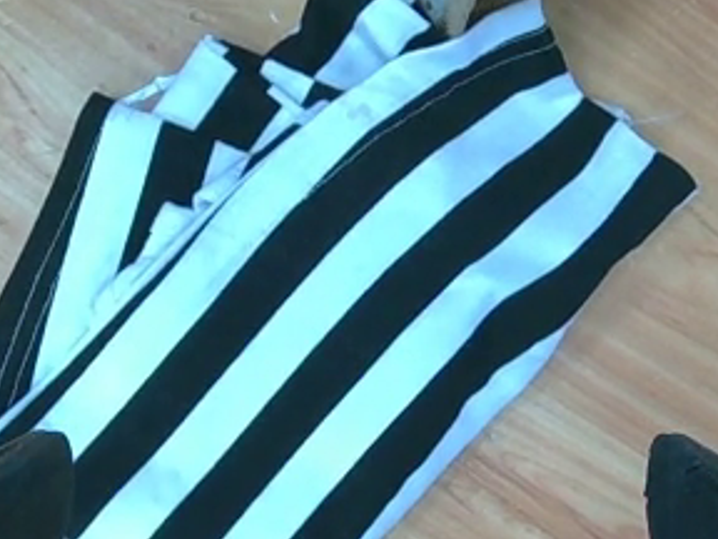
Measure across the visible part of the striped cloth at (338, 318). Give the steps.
Actual size ≈ 17.9 cm
Opposite edges: (91, 103), (473, 436)
Apparent size = √((473 - 91)² + (436 - 103)²) = 507 px
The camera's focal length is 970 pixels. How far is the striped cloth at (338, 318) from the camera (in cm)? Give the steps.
Depth = focal length · actual size / apparent size = 970 · 17.9 / 507 = 34.2 cm
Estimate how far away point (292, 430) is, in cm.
34.9
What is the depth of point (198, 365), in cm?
34.4
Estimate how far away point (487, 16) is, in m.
0.32
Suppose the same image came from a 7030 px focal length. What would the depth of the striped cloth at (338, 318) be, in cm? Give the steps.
Depth = focal length · actual size / apparent size = 7030 · 17.9 / 507 = 248.2 cm
